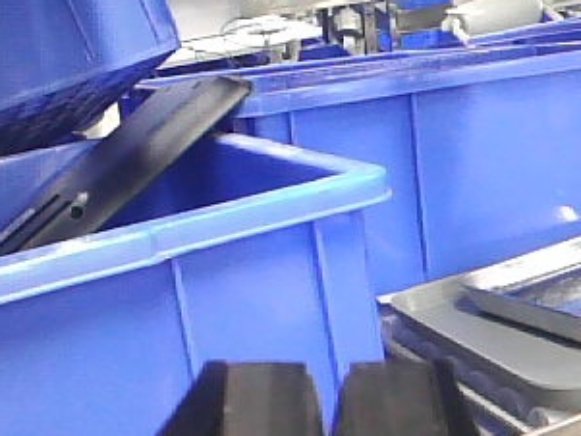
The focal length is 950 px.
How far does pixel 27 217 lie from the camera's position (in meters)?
0.734

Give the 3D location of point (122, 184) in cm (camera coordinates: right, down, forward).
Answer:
(-11.6, -2.4, 66.1)

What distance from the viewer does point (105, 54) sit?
884 mm

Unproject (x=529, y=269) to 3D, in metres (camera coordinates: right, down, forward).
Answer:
(0.189, 0.040, 0.754)

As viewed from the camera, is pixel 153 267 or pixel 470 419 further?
pixel 153 267

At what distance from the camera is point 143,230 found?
40.5 cm

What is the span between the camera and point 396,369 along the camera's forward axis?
0.113 meters

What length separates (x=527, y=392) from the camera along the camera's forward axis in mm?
556

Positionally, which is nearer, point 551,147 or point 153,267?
point 153,267

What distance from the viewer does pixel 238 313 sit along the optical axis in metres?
0.436

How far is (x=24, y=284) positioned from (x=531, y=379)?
304 mm

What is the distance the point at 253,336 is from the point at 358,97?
318 millimetres

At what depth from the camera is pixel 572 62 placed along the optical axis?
77.6 centimetres

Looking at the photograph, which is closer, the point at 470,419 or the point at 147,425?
the point at 470,419

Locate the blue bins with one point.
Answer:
(45, 363)

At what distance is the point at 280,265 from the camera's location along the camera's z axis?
1.446 ft

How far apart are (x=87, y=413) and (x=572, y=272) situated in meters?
0.464

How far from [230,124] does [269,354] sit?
280 mm
